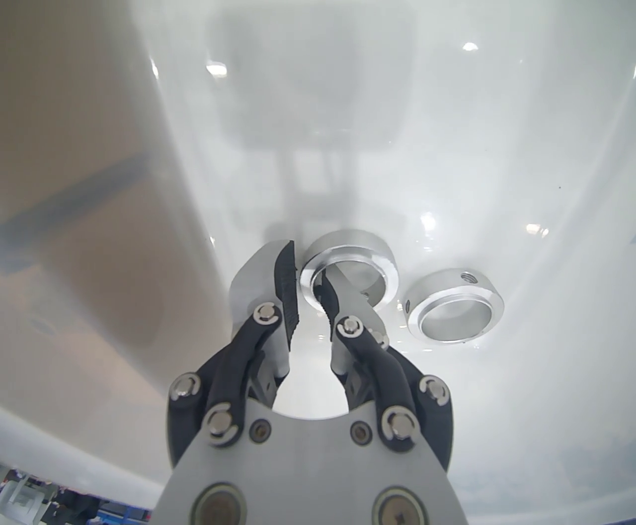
The spot at column 140, row 258 has a depth from the camera of 8.5 cm.
In this image, the depth of the spot at column 449, row 188 is roughly 9.8 cm.
The camera's distance to the spot at column 200, row 68 comes out to 7.7 cm.
The direct distance between the spot at column 200, row 68 and the spot at column 396, row 248 works out to 10.7 cm.
Along the camera's viewing axis, the spot at column 478, row 25 is 6.5 cm out.
The depth of the spot at column 135, row 47 is 7.1 cm.
The photo places the spot at column 259, row 181 at a depth of 10.0 cm.
The spot at column 396, row 248 is at a depth of 11.7 cm.
